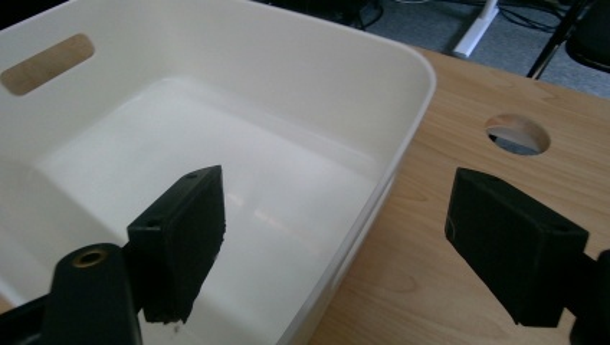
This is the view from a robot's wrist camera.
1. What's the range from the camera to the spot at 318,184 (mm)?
233
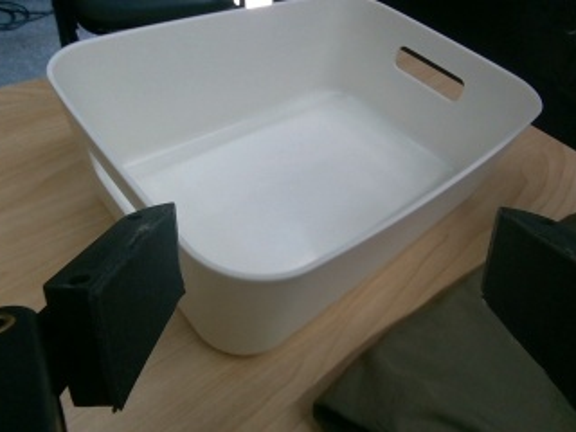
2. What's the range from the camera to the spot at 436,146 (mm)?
351
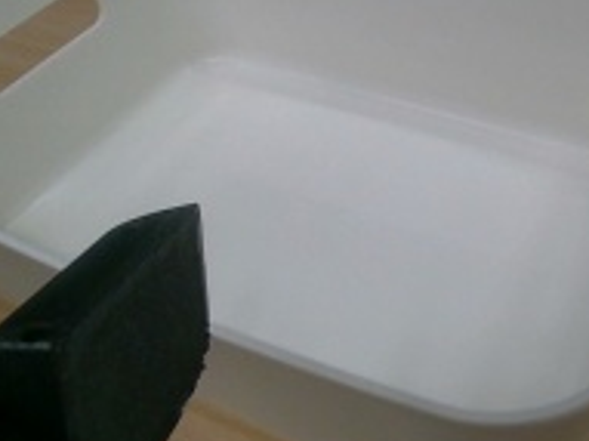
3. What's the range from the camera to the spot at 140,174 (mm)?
338
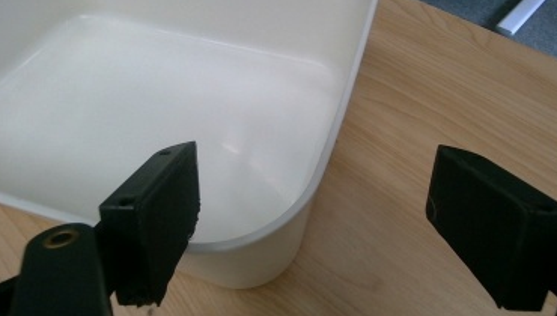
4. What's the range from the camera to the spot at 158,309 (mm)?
166
